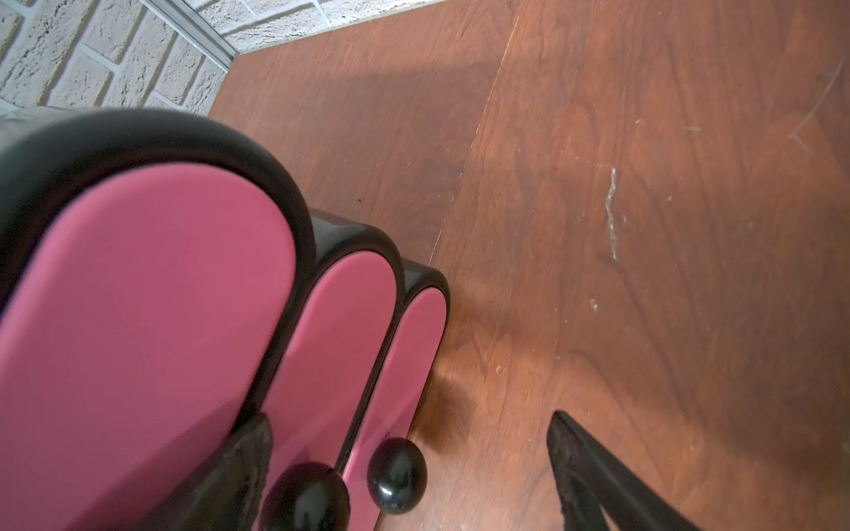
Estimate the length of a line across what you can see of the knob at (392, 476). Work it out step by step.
True span ≈ 2.8 cm
Edges: (367, 477), (426, 475)
Apparent span = √((426 − 367)² + (477 − 475)²) = 59 px
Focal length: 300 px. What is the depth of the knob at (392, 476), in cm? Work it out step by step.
Depth = focal length × true span ÷ apparent span = 300 × 2.8 ÷ 59 = 14.2 cm
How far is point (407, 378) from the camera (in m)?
0.159
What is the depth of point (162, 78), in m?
0.514
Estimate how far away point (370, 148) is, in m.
0.279
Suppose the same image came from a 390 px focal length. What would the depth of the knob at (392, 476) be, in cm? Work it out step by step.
Depth = focal length × true span ÷ apparent span = 390 × 2.8 ÷ 59 = 18.5 cm
